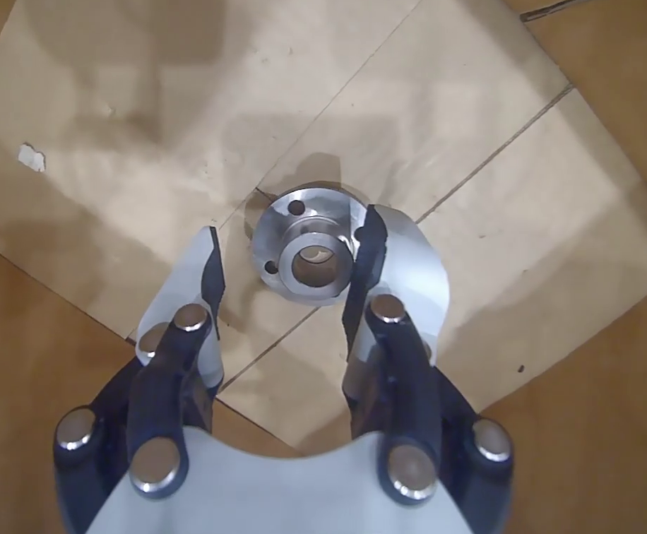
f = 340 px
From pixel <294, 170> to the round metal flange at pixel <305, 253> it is 35 millimetres.
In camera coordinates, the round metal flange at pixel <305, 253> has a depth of 145 millimetres.
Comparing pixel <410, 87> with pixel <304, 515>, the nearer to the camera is pixel <304, 515>.
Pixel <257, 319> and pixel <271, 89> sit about 105 millimetres from each other.
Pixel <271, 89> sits 120 millimetres from the camera.
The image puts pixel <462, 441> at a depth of 72 millimetres.
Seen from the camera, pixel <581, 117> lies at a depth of 128 millimetres.
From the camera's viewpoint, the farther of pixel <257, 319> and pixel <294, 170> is pixel <257, 319>.
